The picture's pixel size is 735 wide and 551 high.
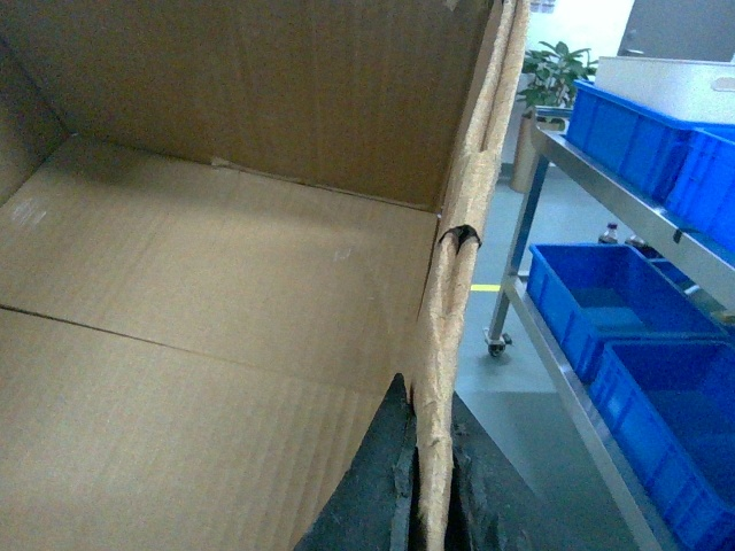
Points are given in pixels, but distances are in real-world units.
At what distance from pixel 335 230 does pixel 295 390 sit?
115mm

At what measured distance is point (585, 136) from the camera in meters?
1.204

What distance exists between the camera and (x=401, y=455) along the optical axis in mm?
69

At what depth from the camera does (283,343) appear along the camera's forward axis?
276 millimetres

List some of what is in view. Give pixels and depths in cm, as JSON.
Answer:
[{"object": "shelf", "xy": [574, 390], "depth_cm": 117.1}]

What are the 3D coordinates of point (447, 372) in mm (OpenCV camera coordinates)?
(12, 14, 74)

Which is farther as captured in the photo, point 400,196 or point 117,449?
point 400,196

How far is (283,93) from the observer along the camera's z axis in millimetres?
272

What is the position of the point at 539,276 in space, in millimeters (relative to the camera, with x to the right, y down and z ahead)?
(511, -28, 1438)

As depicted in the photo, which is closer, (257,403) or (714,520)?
(257,403)

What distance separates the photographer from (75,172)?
1.101 feet

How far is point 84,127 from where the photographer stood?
341mm

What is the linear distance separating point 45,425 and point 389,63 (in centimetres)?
26.6

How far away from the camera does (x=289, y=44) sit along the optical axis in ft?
0.794

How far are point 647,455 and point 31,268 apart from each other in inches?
41.52

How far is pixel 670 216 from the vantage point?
88.9cm

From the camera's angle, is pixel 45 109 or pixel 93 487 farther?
pixel 45 109

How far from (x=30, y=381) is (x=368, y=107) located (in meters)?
0.248
